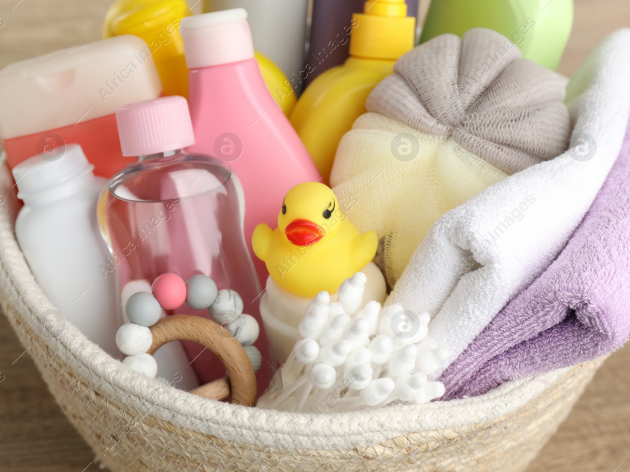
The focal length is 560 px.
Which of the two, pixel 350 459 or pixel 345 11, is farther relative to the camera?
pixel 345 11

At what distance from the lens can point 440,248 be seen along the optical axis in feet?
0.96

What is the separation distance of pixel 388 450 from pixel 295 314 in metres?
0.10

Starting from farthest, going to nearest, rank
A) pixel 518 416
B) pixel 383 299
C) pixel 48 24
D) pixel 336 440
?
1. pixel 48 24
2. pixel 383 299
3. pixel 518 416
4. pixel 336 440

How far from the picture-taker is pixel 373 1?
0.42m

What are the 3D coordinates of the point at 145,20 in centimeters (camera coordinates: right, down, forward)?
(-13, -16, 43)

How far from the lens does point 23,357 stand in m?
0.54

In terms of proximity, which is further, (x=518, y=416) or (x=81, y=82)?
(x=81, y=82)

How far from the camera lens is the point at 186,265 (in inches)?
14.4

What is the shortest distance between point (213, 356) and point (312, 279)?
10cm

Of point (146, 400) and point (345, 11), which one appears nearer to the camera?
point (146, 400)

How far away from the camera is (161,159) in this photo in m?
0.36

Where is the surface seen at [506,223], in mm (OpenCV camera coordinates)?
(97, -7, 283)

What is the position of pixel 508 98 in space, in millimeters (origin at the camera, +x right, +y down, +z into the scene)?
(120, -85, 345)

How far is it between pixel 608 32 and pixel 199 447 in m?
0.92

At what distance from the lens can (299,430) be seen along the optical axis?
246 millimetres

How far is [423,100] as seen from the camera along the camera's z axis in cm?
36

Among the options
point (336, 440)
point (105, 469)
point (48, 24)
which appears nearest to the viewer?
point (336, 440)

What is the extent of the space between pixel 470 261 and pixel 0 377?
0.45 metres

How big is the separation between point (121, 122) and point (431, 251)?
20 centimetres

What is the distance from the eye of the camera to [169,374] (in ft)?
1.20

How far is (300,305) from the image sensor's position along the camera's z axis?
0.33 metres

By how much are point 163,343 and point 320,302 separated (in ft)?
0.32
